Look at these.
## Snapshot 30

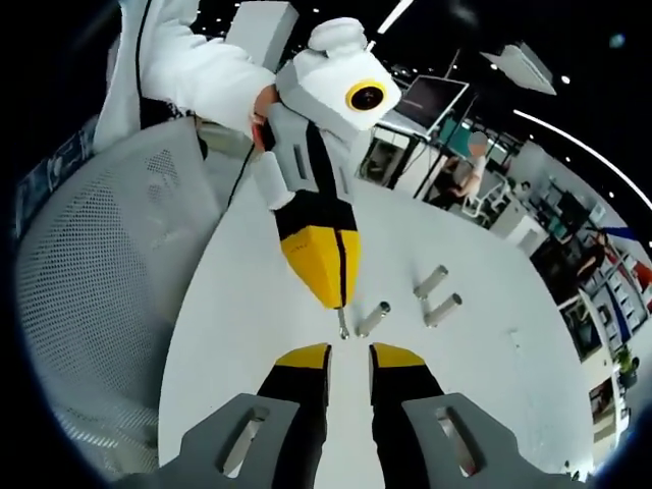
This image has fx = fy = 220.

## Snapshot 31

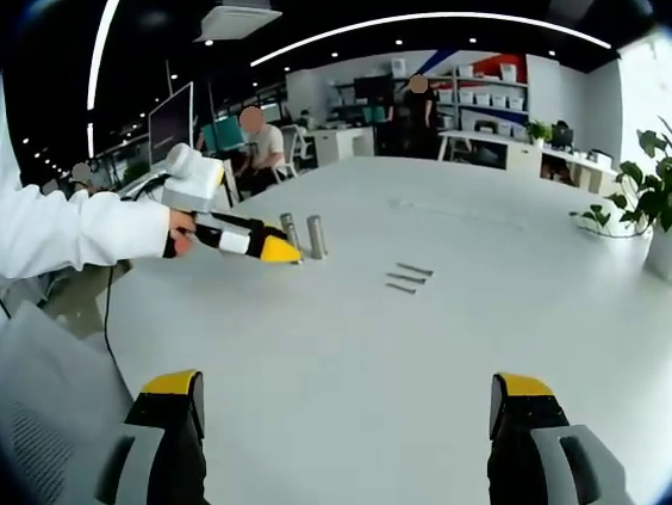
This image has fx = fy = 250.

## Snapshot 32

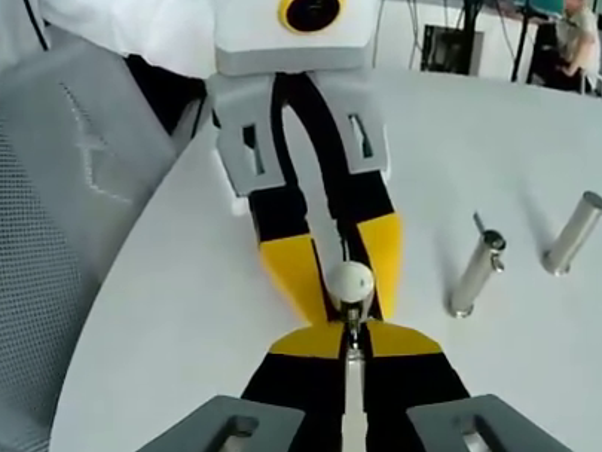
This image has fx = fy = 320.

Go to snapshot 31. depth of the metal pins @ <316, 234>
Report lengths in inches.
14.5 inches

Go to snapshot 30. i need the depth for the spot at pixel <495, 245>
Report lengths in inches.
25.5 inches

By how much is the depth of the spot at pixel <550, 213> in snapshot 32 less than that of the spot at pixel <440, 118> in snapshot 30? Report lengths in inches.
12.1 inches

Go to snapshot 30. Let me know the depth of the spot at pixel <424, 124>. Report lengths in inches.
22.7 inches

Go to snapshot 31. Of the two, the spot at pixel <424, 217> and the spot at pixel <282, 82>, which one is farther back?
the spot at pixel <282, 82>

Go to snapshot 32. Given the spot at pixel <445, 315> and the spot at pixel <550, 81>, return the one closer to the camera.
the spot at pixel <445, 315>

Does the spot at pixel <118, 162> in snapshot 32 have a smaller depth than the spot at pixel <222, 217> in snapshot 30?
yep

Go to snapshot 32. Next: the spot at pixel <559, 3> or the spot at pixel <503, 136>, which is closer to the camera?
the spot at pixel <503, 136>

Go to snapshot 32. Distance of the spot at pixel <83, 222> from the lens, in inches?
9.4 inches

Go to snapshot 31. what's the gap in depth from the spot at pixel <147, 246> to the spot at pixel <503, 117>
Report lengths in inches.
129.0 inches

